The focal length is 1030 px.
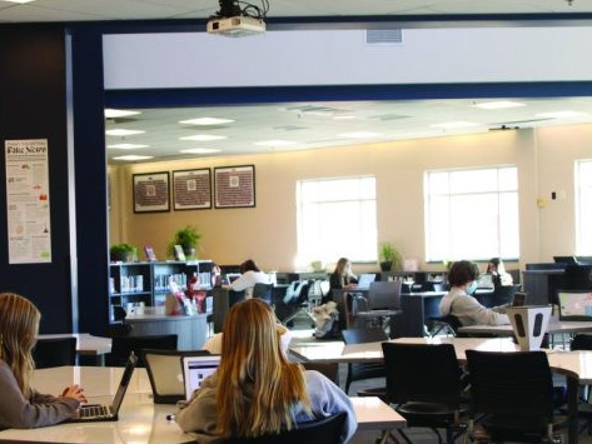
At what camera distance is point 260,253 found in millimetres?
20871

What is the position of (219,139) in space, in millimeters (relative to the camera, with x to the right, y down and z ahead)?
(-1279, -1380, 17289)

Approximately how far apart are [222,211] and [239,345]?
1780cm

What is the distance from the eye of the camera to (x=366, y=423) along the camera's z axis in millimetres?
4088

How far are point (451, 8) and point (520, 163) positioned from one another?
32.0 feet

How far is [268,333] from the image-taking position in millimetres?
3688

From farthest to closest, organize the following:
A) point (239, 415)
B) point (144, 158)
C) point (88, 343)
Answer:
1. point (144, 158)
2. point (88, 343)
3. point (239, 415)

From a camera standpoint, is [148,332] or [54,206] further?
[148,332]

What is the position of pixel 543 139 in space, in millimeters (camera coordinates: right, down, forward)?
(4181, -1393, 17932)

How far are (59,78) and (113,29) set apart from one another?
0.63 m

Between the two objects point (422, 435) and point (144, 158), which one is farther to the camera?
point (144, 158)

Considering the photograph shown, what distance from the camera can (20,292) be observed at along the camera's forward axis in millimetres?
8612

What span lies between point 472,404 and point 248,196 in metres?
15.6

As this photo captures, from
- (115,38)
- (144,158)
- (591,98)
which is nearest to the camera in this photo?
(115,38)

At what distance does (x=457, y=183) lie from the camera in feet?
61.3

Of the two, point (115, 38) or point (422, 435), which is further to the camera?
point (115, 38)

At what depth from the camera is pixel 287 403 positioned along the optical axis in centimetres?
361

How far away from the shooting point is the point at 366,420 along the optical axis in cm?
412

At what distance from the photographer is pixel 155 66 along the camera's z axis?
10606 mm

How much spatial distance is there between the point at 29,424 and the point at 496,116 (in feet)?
42.3

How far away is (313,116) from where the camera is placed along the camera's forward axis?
49.3 ft

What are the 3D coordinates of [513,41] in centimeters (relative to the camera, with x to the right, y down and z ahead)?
(247, -205, 1205)

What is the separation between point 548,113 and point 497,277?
342 cm
